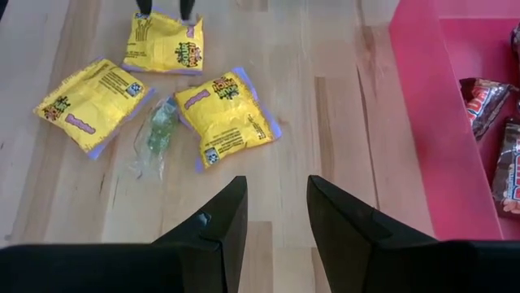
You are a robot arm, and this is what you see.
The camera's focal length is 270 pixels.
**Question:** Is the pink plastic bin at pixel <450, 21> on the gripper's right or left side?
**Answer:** Looks like right.

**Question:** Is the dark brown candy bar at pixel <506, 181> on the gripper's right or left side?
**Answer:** Looks like right.

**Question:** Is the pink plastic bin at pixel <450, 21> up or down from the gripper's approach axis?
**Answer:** You'd move up.

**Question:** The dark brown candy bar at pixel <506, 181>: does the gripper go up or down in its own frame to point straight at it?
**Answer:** The gripper should go down.

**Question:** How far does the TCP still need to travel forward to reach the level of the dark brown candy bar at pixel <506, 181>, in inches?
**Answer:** Around 3.7 inches forward.

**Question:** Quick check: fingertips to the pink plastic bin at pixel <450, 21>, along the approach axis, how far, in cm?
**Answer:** Roughly 21.6 centimeters.

